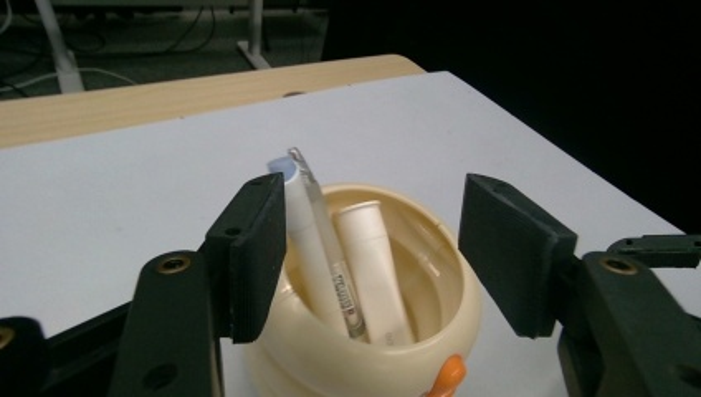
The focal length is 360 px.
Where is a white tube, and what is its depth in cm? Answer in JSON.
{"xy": [372, 265], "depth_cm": 15.7}
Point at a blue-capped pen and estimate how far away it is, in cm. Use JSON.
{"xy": [301, 237], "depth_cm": 14.8}
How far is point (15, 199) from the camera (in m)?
0.243
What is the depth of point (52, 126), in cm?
32.2
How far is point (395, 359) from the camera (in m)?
0.124
